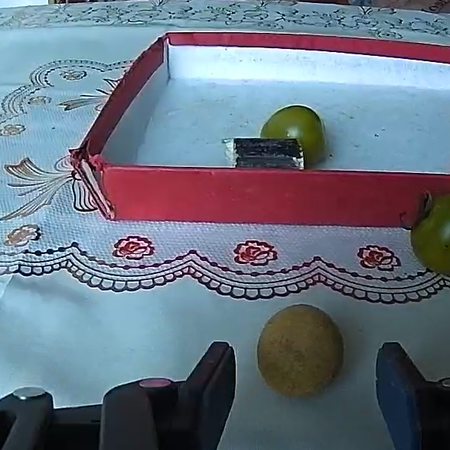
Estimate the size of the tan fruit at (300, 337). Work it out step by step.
Physical size ≈ 3.0 cm
Opposite edges: (300, 304), (300, 398)
Apparent size = 398 - 304 = 94 px
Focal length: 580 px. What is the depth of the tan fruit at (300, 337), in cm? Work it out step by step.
Distance = focal length · physical size / apparent size = 580 · 3.0 / 94 = 18.5 cm
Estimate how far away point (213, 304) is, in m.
0.21
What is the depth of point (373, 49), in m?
0.40
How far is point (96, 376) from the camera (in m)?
0.18
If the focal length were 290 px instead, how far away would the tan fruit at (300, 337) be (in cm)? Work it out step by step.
Distance = focal length · physical size / apparent size = 290 · 3.0 / 94 = 9.3 cm
